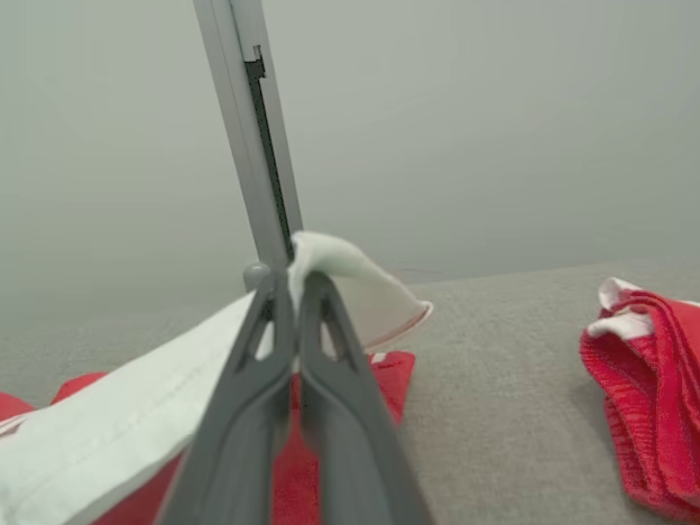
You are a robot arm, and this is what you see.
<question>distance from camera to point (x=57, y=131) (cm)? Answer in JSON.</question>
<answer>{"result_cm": 60.1}</answer>
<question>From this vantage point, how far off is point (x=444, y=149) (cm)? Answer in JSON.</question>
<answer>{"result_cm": 61.7}</answer>
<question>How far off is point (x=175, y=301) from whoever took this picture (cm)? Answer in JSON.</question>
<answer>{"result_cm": 71.4}</answer>
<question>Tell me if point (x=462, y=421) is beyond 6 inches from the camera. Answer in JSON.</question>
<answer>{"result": true}</answer>
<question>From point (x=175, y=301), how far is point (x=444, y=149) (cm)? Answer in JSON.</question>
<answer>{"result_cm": 39.4}</answer>
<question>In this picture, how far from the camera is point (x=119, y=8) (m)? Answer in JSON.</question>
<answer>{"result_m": 0.539}</answer>
